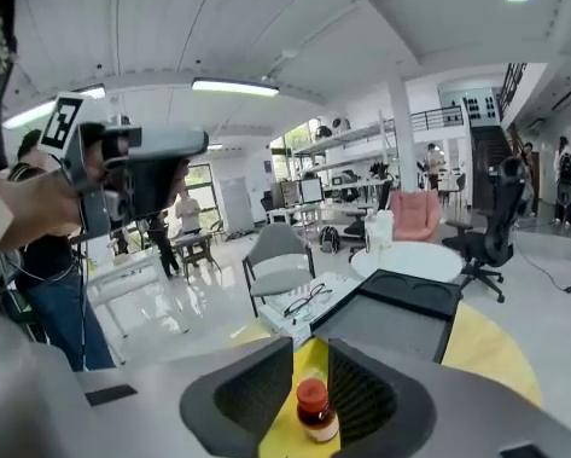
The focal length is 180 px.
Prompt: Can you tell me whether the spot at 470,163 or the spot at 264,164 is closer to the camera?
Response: spot at 470,163

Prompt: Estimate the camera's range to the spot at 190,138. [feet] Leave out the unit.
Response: 0.5

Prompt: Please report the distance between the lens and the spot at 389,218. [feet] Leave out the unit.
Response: 2.8

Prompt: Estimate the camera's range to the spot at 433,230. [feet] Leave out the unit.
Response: 5.4

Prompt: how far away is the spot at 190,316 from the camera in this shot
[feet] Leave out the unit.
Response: 6.7

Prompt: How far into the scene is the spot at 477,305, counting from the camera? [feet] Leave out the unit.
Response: 3.1

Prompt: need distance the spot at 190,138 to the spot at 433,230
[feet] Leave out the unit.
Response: 7.4

